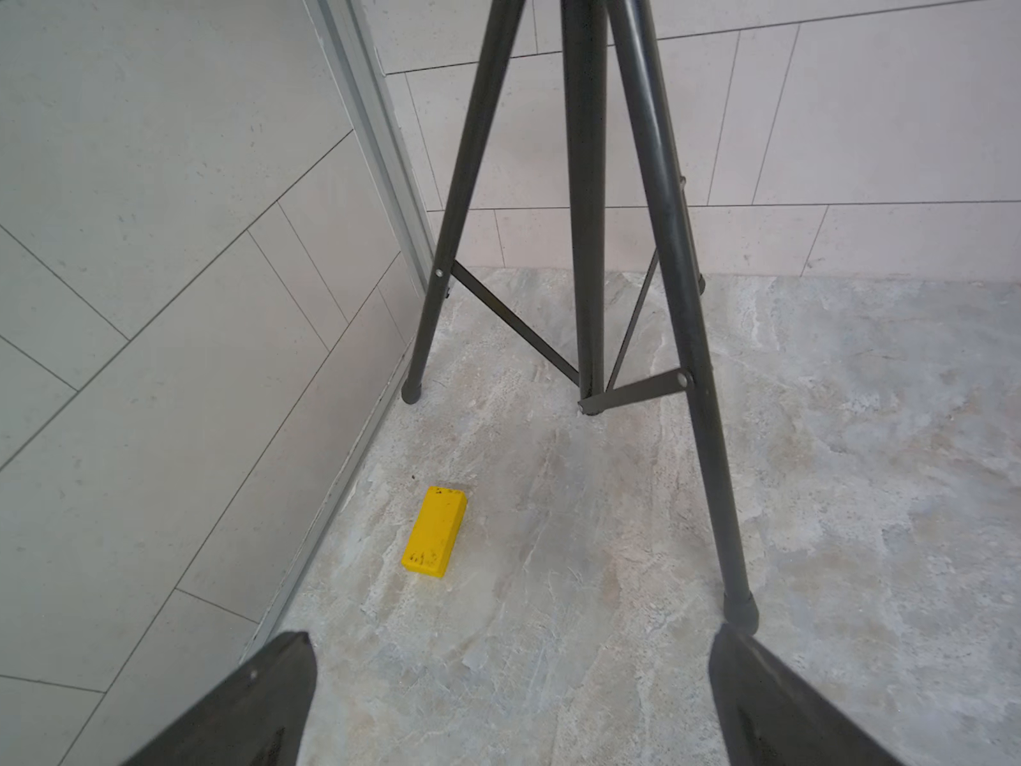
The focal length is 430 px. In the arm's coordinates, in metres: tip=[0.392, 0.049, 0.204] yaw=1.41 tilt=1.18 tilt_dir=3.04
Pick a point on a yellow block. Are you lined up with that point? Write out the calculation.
Yellow block: pixel (434, 531)
Spot straight below the gripper: (567, 733)
Offset right in the picture: about -0.088 m
Offset up in the picture: about 0.114 m
Picture right, in the arm's axes = (cos(yaw), sin(yaw)) = (cos(1.41), sin(1.41)) = (0.160, 0.987)
Picture up, in the arm's axes = (-sin(yaw), cos(yaw)) = (-0.987, 0.160)
Move = offset right * picture right + offset up * picture up = -0.088 * (0.160, 0.987) + 0.114 * (-0.987, 0.160) = (-0.127, -0.069) m
Target = tip + move = (0.392, 0.049) + (-0.127, -0.069) = (0.265, -0.020) m
Length of the move = sqrt((-0.127)^2 + (-0.069)^2) = 0.145 m
Lined up (within 0.02 m)? 0.145 >= 0.02, so no
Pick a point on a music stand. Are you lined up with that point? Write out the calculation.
Music stand: pixel (584, 199)
Spot straight below the gripper: (567, 733)
Offset right in the picture: about 0.038 m
Offset up in the picture: about 0.208 m
Picture right, in the arm's axes = (cos(yaw), sin(yaw)) = (cos(1.41), sin(1.41)) = (0.160, 0.987)
Picture up, in the arm's axes = (-sin(yaw), cos(yaw)) = (-0.987, 0.160)
Move = offset right * picture right + offset up * picture up = 0.038 * (0.160, 0.987) + 0.208 * (-0.987, 0.160) = (-0.199, 0.071) m
Target = tip + move = (0.392, 0.049) + (-0.199, 0.071) = (0.193, 0.120) m
Length of the move = sqrt((-0.199)^2 + 0.071^2) = 0.211 m
Lined up (within 0.02 m)? 0.211 >= 0.02, so no
